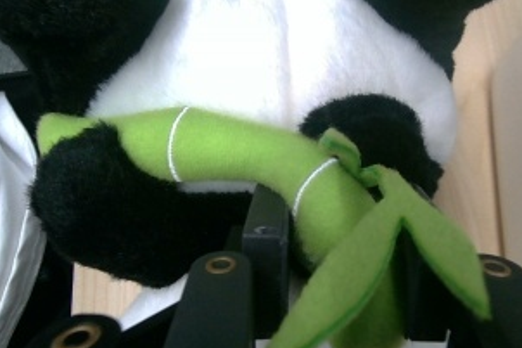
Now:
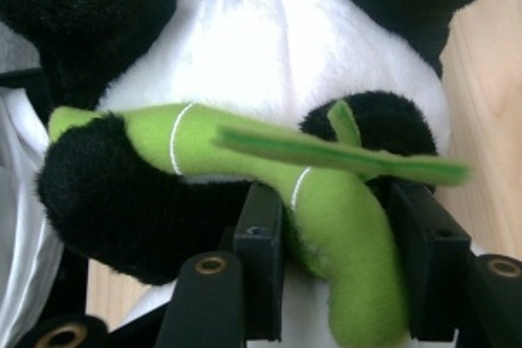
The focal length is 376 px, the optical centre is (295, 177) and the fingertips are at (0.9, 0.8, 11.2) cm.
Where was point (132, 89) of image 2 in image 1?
[124, 92]
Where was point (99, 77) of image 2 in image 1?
[88, 78]
